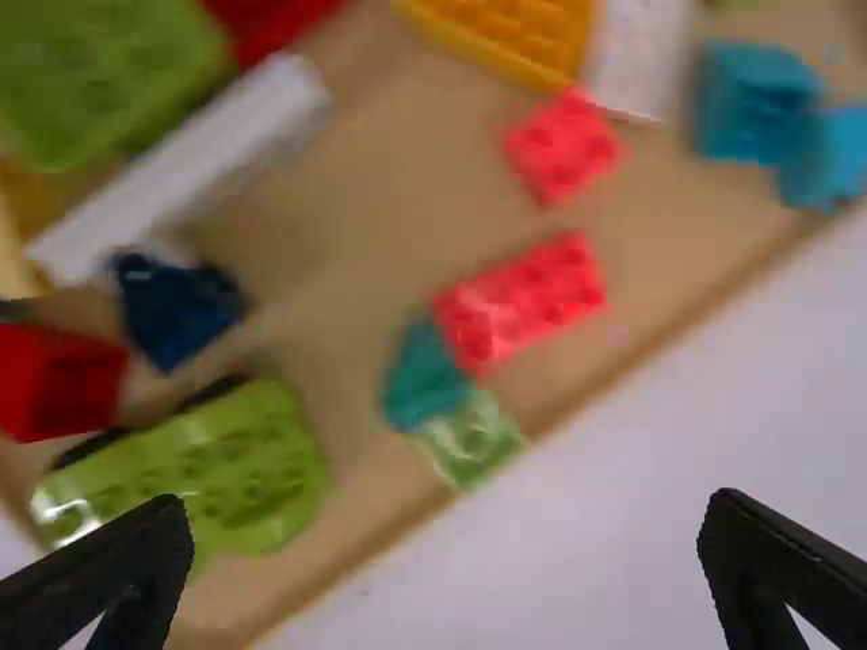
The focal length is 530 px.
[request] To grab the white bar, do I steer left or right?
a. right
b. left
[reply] b
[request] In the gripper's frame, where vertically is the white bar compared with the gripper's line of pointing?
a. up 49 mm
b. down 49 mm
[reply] a
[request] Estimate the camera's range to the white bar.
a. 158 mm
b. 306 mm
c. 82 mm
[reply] a
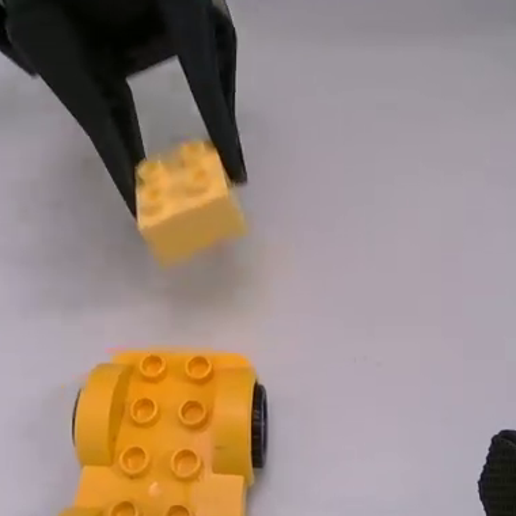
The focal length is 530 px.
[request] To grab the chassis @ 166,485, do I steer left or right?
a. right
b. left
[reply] b
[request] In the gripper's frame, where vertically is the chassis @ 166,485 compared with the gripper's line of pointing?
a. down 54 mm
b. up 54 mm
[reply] a
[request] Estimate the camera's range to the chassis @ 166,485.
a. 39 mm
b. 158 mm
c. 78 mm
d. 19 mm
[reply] b
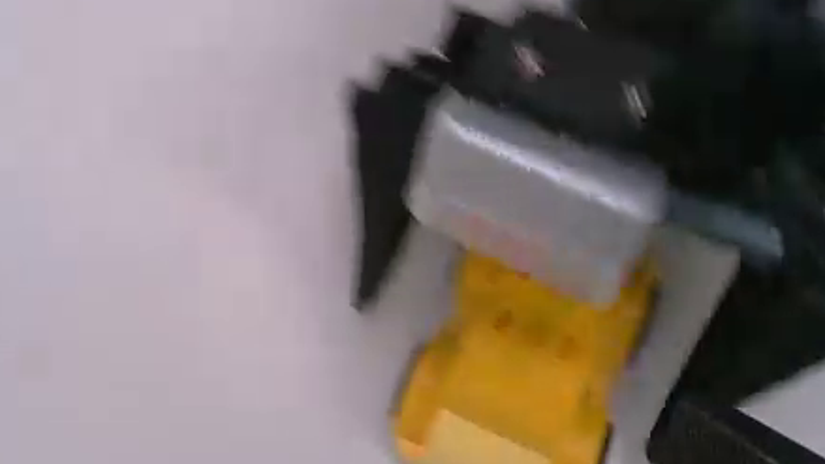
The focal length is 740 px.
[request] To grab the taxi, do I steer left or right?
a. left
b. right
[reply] b
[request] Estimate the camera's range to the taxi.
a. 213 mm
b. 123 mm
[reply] a
